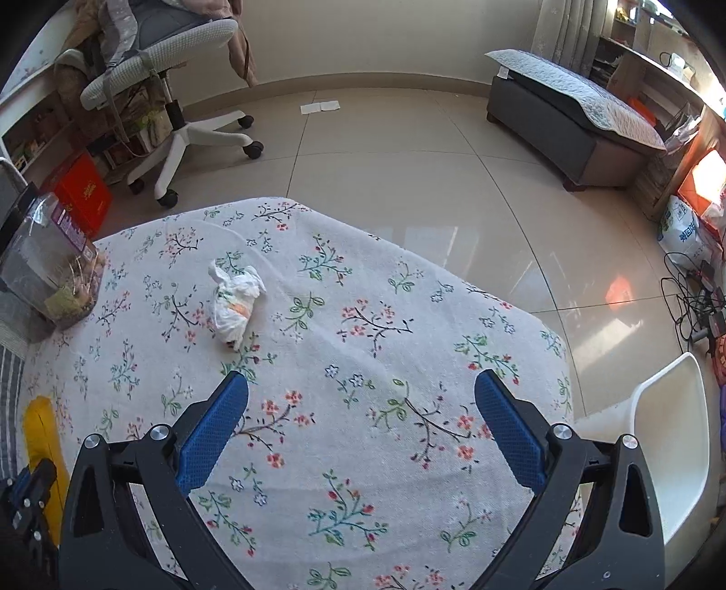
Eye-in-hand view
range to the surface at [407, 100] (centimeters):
105.0
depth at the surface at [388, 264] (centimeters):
24.7
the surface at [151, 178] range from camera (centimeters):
79.6
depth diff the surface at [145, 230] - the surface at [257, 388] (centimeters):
8.5
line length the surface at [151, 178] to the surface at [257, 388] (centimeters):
112.1
